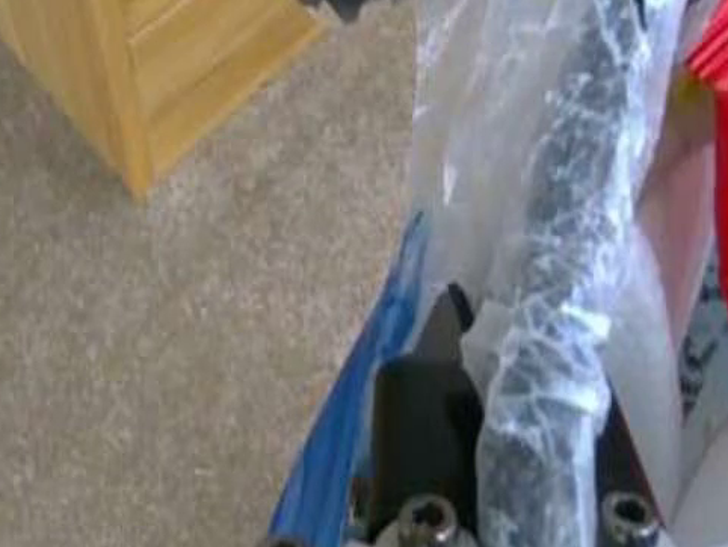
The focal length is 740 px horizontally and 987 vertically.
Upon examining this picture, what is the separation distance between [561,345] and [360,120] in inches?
17.42

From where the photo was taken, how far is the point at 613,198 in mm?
113

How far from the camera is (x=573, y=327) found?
10.7 centimetres

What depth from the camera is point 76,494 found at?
0.41 meters

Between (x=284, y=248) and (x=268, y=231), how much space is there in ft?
0.05

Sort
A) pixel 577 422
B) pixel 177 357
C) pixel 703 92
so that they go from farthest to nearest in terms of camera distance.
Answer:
pixel 177 357 → pixel 703 92 → pixel 577 422

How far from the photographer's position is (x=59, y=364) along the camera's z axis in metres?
0.44

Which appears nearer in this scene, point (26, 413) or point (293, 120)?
point (26, 413)

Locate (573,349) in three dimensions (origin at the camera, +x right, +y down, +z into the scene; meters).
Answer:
(0.031, 0.008, 0.106)

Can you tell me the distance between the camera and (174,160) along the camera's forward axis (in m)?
0.51

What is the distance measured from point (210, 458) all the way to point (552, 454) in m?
0.35

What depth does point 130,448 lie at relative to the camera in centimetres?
42.0

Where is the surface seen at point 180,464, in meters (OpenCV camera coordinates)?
(-0.103, 0.081, 0.418)

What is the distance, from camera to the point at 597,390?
106 mm

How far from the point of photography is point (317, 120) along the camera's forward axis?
53.4 centimetres

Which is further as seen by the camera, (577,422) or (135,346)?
(135,346)

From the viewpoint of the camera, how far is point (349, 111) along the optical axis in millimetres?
541

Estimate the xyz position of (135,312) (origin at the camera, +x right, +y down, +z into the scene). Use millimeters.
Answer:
(-139, 18, 459)

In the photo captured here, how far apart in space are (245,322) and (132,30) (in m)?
0.14

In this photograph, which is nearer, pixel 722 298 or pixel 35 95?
pixel 722 298

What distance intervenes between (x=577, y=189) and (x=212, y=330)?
36.6 centimetres

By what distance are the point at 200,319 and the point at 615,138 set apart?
37.2cm

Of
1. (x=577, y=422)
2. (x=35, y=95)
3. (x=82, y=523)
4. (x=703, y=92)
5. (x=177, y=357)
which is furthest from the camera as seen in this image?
(x=35, y=95)
